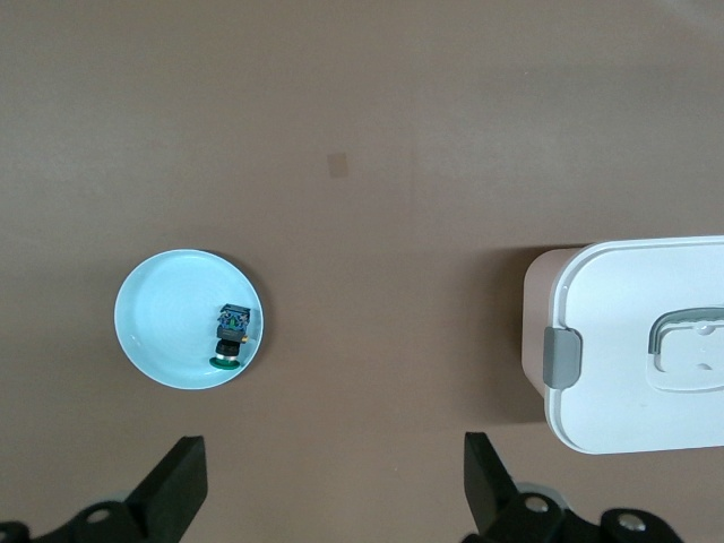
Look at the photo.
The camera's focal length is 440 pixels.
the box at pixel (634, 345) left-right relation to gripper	right
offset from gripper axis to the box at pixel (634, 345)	right 28.8 cm, then down 3.5 cm
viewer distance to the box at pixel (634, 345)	45.2 cm
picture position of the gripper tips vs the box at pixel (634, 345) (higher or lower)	lower
